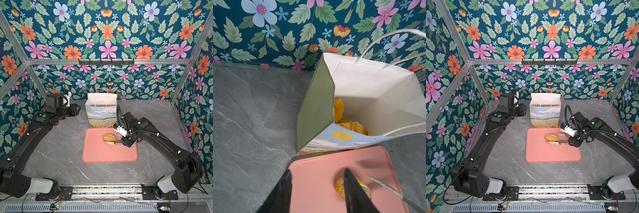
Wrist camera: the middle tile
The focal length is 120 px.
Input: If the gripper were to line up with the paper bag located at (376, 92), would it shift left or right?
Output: right
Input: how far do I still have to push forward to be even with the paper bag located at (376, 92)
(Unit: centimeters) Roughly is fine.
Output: 24
